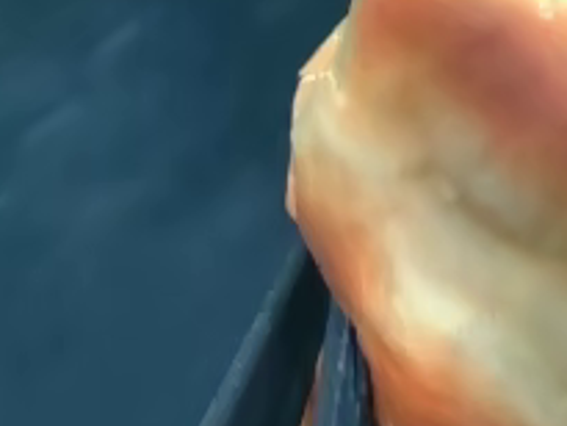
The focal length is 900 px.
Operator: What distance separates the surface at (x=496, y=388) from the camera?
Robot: 8.3 cm
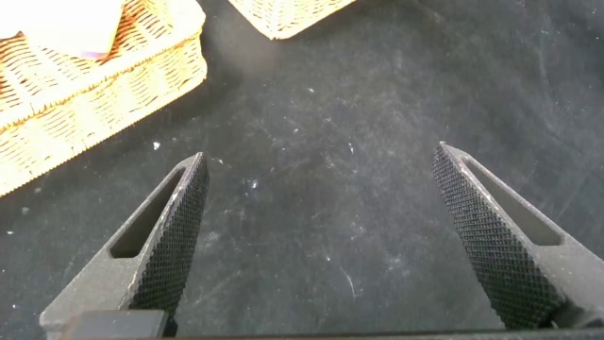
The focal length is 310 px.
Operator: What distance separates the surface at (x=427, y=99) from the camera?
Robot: 33.8 cm
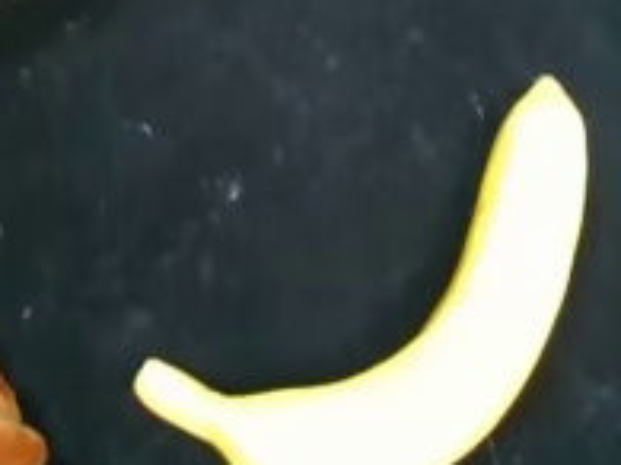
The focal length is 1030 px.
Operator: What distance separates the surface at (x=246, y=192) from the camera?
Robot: 34.5 cm
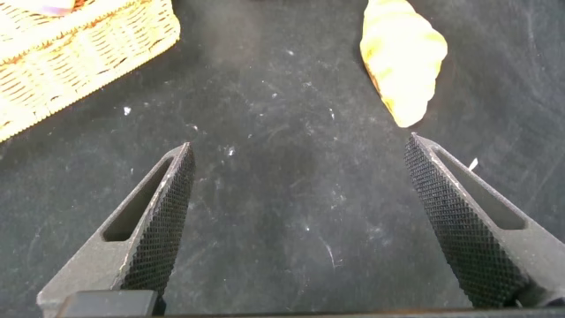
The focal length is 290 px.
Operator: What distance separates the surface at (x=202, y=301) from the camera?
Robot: 19.7 cm
